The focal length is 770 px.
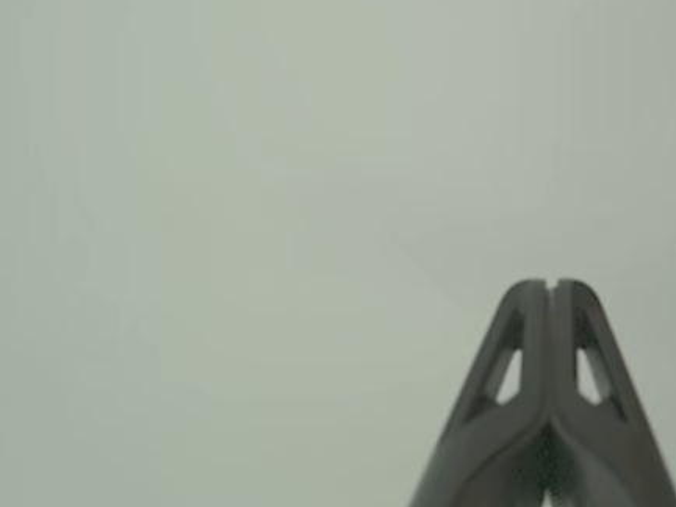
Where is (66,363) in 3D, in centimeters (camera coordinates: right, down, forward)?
(-26.8, 11.3, 88.4)

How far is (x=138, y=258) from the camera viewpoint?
800 mm

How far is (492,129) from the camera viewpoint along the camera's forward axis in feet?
2.174

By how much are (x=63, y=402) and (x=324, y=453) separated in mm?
275

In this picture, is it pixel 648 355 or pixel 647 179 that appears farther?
pixel 648 355

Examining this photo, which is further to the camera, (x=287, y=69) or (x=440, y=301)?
(x=440, y=301)

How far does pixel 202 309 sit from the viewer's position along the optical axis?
823 mm

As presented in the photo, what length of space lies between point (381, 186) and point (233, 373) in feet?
0.915

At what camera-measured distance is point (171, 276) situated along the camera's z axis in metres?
0.805

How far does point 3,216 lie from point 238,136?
235 millimetres

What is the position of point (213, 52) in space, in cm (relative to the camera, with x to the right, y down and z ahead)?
(-9.7, -16.2, 67.1)

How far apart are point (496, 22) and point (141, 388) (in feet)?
1.774

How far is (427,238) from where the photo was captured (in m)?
0.735

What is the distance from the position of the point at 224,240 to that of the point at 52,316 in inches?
7.91

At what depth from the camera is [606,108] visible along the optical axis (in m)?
0.631

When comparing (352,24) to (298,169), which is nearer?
(352,24)

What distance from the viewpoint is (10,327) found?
0.866 metres

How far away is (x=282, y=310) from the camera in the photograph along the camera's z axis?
2.655 feet

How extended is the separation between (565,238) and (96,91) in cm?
42.0

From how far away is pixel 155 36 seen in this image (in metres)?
0.673

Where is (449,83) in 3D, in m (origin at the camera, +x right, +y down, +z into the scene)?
(0.090, -0.143, 0.647)
